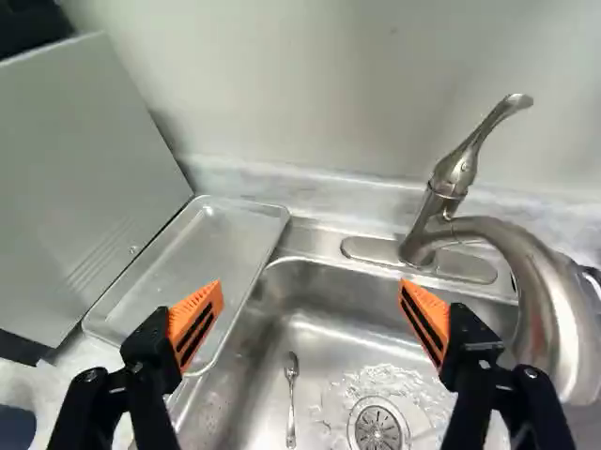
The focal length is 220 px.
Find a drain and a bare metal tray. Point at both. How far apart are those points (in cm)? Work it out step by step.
Drain: at (377, 427), depth ≈ 39.8 cm
Bare metal tray: at (220, 238), depth ≈ 42.5 cm
Offset in the image plane ≈ 45.5 cm
Depth offset = 42.5 - 39.8 = 2.7 cm
Total distance = √(offset in the image plane² + depth offset²) = √(45.5² + 2.7²) = 45.6 cm
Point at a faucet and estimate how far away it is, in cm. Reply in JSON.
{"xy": [556, 337], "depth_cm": 13.1}
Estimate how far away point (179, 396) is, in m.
0.269
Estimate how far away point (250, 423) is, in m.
0.393
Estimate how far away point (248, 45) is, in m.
0.302
